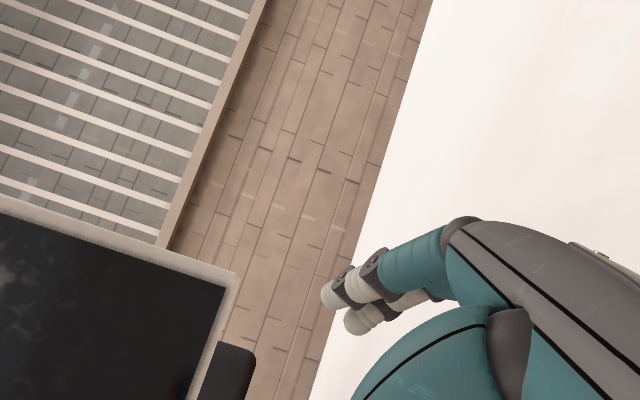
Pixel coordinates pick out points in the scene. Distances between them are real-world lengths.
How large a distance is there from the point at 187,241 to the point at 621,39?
93.82 inches

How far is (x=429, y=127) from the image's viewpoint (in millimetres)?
635

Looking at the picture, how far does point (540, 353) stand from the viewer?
65mm

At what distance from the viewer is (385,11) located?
292.6 cm

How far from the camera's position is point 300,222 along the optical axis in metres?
2.60

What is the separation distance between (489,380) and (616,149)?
250 mm

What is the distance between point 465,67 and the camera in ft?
1.89

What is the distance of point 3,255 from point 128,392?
0.26 meters

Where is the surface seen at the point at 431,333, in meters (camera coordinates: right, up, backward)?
(0.019, -0.023, -0.078)

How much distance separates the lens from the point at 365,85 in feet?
9.24

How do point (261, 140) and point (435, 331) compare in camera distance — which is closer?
point (435, 331)

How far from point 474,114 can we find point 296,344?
86.59 inches

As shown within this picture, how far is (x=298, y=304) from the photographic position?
2.53m

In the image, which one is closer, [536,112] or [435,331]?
[435,331]

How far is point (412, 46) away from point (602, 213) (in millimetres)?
2867

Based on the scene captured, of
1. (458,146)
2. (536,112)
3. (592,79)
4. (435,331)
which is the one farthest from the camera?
(458,146)

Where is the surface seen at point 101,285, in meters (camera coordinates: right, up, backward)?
(-0.316, -0.124, -0.668)

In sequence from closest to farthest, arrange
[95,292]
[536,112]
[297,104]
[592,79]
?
[592,79]
[536,112]
[95,292]
[297,104]

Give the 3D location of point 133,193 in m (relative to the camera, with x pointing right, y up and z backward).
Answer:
(-0.958, 0.033, -2.376)

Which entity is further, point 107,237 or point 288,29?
point 288,29

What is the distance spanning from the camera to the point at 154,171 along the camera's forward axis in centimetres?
241.3

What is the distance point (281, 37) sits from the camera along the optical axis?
9.083 ft

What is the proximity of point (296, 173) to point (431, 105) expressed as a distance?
200.6 cm
